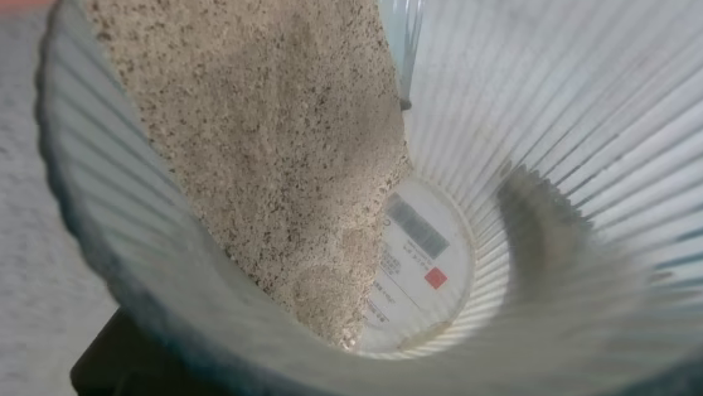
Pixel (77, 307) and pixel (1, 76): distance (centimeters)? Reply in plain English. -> A straight line from pixel (77, 307) to pixel (1, 76) would be 16.7 cm long.
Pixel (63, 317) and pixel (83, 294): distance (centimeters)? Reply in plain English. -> A straight line from pixel (63, 317) to pixel (83, 294) would be 1.7 cm long.
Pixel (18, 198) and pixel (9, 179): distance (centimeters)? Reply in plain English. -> A straight line from pixel (18, 198) to pixel (9, 179) would be 1.2 cm long.
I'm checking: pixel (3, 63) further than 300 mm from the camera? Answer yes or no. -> no
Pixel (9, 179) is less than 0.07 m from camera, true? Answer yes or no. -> no
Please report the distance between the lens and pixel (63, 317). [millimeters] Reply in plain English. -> The estimated depth of pixel (63, 317) from the camera is 255 mm.
